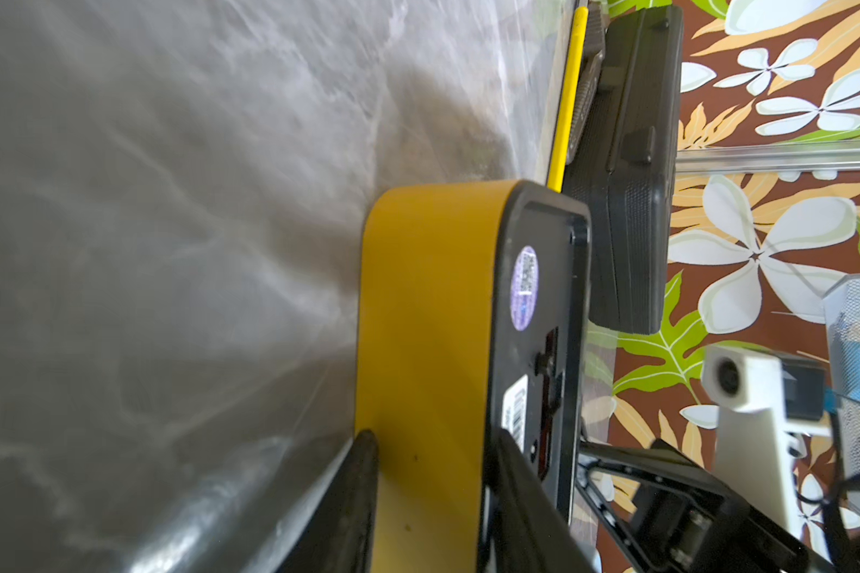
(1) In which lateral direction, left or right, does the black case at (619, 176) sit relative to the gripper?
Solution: Right
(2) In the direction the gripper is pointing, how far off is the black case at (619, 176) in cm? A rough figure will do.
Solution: 17 centimetres
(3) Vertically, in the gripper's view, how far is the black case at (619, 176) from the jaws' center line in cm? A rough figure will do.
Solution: Up: 2 centimetres
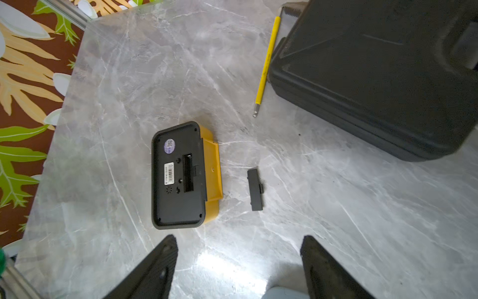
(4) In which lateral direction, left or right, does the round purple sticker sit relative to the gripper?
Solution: Left
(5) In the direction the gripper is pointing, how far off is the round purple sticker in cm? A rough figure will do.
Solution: 19 centimetres
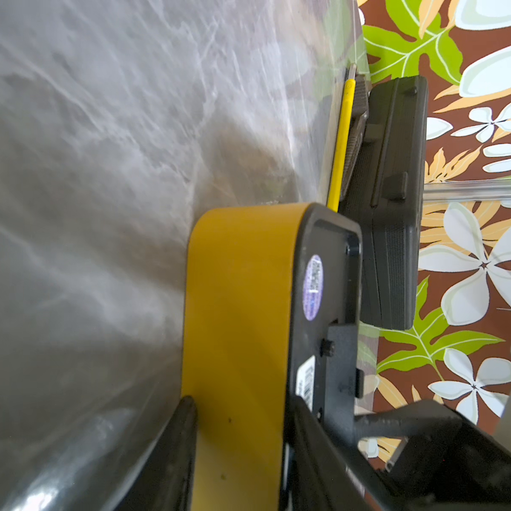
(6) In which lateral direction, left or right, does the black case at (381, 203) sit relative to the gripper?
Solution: Right
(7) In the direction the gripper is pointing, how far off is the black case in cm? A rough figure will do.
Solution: 17 centimetres
